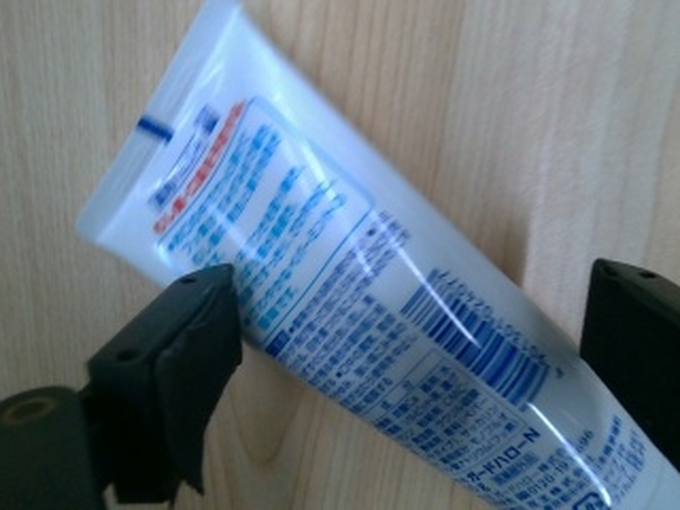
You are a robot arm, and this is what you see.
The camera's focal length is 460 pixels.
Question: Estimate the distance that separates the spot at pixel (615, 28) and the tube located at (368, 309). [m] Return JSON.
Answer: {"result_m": 0.08}

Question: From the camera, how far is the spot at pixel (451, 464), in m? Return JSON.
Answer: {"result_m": 0.09}

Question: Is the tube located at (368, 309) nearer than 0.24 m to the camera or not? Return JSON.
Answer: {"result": true}

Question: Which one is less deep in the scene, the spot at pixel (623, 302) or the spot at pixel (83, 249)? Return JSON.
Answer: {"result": "spot at pixel (623, 302)"}

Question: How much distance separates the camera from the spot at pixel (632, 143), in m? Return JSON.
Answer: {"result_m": 0.11}

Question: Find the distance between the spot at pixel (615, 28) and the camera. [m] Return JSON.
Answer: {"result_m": 0.10}

